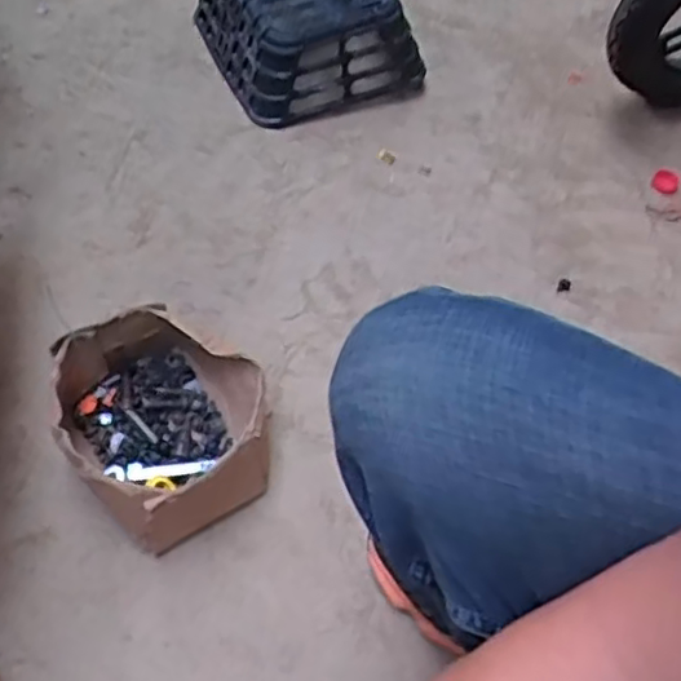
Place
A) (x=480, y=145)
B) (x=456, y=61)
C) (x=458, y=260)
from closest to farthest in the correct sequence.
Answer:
1. (x=458, y=260)
2. (x=480, y=145)
3. (x=456, y=61)

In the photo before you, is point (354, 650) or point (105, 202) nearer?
point (354, 650)

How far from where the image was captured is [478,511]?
0.333 meters

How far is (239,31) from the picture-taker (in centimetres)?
103.7

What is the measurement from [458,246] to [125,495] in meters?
0.489

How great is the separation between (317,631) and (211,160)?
58.9 cm

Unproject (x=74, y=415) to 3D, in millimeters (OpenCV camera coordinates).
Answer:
(-263, 74, 777)

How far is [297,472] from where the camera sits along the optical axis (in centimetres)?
78.6

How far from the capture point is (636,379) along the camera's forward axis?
0.355 metres

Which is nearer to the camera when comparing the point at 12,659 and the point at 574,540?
the point at 574,540

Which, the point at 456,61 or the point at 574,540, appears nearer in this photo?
the point at 574,540

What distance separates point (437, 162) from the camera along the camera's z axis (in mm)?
1034

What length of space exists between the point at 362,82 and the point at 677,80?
41.8 cm

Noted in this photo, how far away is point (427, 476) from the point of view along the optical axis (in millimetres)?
335

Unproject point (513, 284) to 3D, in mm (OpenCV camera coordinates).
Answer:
(188, -63, 902)

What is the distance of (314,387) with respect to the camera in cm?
84.0

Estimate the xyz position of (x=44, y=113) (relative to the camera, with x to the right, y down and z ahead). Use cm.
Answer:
(-40.8, -31.3, 104.7)

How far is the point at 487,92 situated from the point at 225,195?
43.1 centimetres

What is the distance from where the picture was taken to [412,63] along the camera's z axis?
3.671 feet

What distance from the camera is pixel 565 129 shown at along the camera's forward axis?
3.719 ft

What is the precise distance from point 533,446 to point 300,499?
1.558 ft

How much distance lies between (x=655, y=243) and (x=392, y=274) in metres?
0.334

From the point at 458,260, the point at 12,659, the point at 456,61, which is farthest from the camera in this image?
the point at 456,61
